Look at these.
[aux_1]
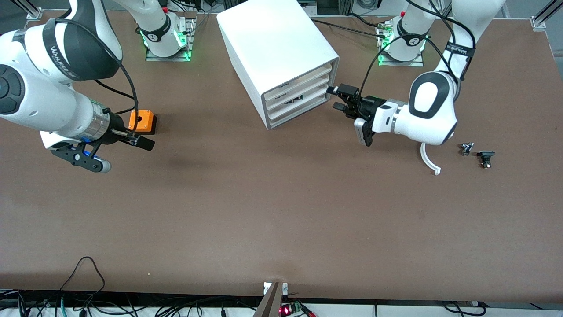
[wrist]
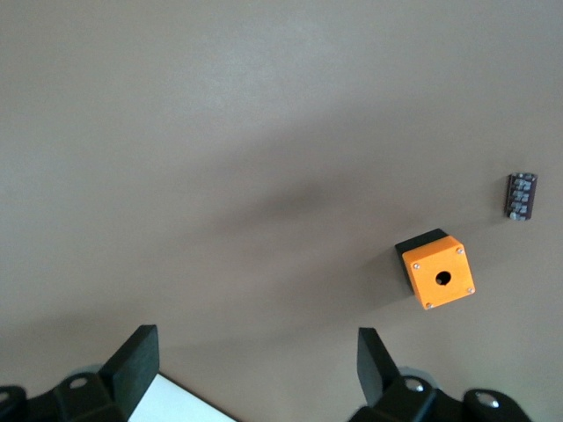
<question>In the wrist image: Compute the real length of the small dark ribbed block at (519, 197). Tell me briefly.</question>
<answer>Roughly 6.4 cm at its longest.</answer>
